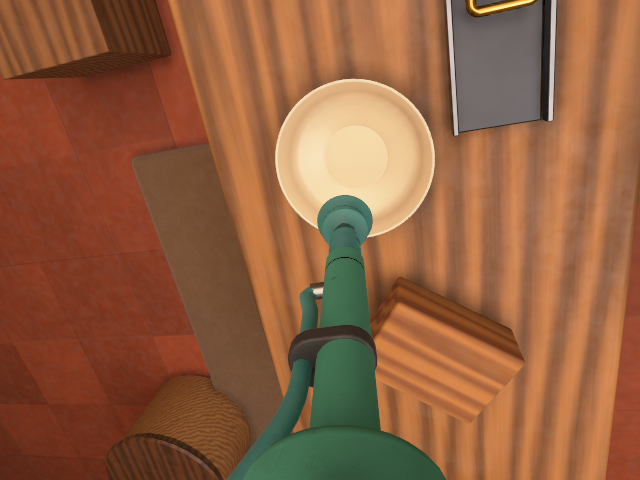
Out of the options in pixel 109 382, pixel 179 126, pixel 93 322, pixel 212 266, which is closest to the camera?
pixel 179 126

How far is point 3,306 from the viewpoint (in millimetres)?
2248

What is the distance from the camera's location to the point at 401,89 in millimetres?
557

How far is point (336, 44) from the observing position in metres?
0.550

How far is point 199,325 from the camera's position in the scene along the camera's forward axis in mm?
1920

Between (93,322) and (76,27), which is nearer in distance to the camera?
(76,27)

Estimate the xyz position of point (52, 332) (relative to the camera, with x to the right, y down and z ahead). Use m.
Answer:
(-1.556, 0.538, 2.256)

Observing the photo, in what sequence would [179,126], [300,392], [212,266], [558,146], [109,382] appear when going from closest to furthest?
1. [300,392]
2. [558,146]
3. [179,126]
4. [212,266]
5. [109,382]

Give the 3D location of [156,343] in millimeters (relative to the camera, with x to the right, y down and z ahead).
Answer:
(-897, 568, 2127)

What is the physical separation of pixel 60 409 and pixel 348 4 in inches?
118.99

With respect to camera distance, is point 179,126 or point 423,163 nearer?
point 423,163

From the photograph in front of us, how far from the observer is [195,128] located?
158.8cm

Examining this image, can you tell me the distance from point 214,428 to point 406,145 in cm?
183.5

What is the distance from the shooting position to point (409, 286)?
65.2 centimetres

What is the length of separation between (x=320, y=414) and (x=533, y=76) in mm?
567

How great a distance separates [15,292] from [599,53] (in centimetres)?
272.3

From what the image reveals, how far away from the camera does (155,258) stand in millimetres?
1895

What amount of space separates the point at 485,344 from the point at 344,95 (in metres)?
0.430

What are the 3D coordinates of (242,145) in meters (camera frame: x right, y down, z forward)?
(-0.127, -0.155, 0.637)

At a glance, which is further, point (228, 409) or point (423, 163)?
point (228, 409)

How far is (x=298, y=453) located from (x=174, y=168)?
1678 mm

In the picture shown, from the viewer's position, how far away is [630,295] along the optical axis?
1.517 meters

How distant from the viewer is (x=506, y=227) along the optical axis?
607 millimetres
